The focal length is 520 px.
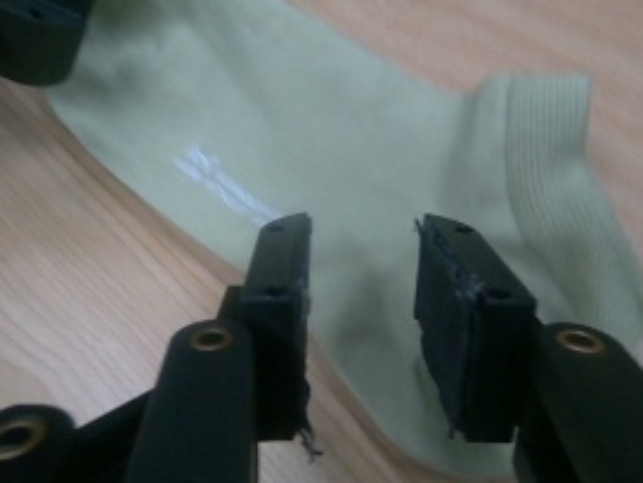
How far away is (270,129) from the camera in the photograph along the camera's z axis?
151 millimetres

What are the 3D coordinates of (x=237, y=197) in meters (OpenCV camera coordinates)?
(-0.023, -0.012, 0.142)

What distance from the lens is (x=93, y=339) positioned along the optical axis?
0.465 ft

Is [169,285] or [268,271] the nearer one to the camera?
[268,271]

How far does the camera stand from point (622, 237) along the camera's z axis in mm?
96

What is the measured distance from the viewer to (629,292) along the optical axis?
96 mm

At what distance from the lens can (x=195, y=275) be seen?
0.477 feet

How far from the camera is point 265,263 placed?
0.09m

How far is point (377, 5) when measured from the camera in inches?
7.04

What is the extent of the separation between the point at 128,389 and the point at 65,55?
9.4 centimetres

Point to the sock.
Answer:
(346,155)

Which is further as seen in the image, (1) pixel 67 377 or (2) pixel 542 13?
(2) pixel 542 13

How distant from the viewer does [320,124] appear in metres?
0.14

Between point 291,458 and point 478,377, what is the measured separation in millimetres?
65

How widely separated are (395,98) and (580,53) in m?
0.07

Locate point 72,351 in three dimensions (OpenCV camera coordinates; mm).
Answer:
(-69, 30, 141)

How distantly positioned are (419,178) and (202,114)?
0.07 metres

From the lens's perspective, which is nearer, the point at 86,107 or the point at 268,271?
the point at 268,271
